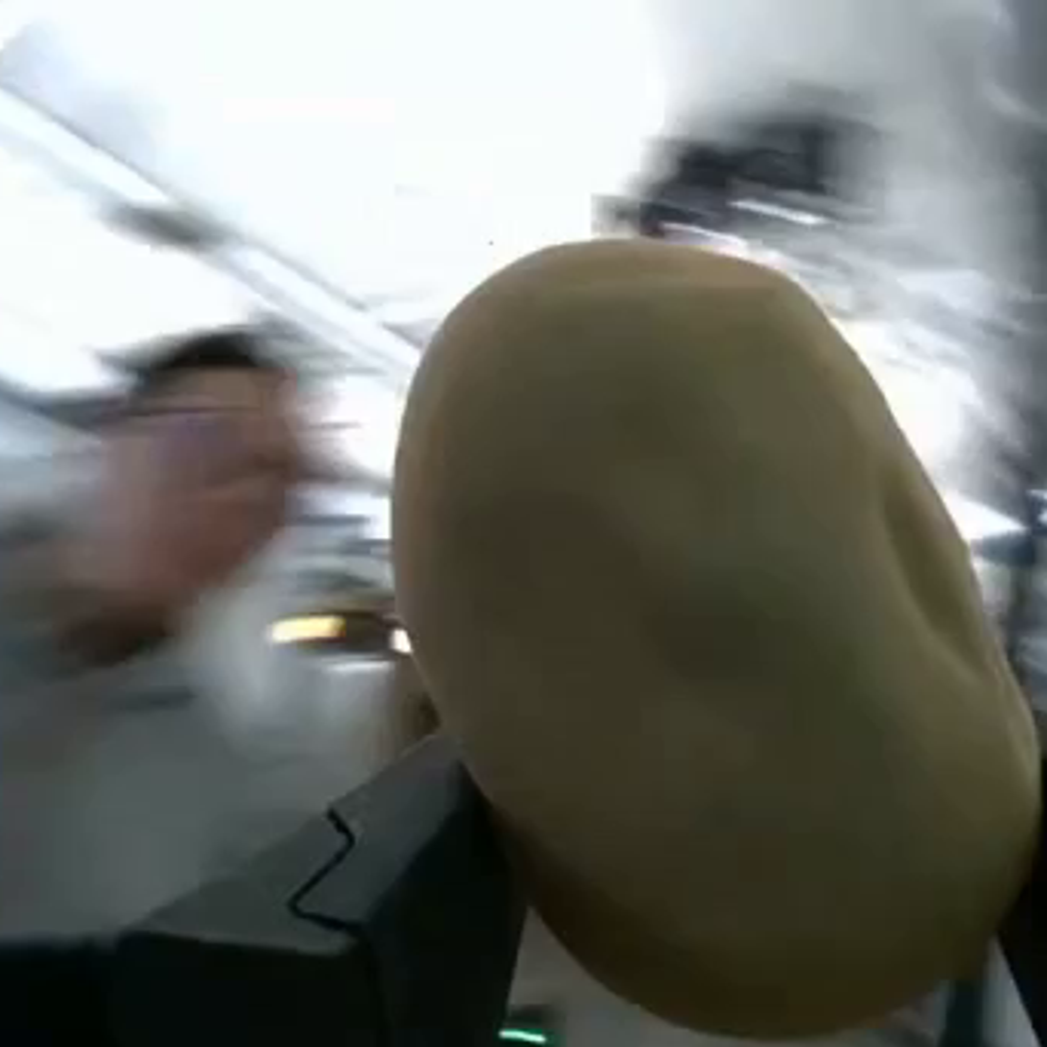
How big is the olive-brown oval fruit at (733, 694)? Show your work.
Real size ≈ 6.7 cm
Endpoints: (517, 263), (890, 1008)
Size in pixels = √((890 − 517)² + (1008 − 263)²) = 833 px
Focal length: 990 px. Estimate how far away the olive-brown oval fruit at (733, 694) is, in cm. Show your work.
Depth = focal length × real size / size in pixels = 990 × 6.7 / 833 = 8.0 cm
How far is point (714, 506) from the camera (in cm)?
7.5
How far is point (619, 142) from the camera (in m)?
2.074
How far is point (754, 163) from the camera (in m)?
2.012
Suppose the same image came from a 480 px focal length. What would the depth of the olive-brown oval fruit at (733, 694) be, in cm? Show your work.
Depth = focal length × real size / size in pixels = 480 × 6.7 / 833 = 3.9 cm
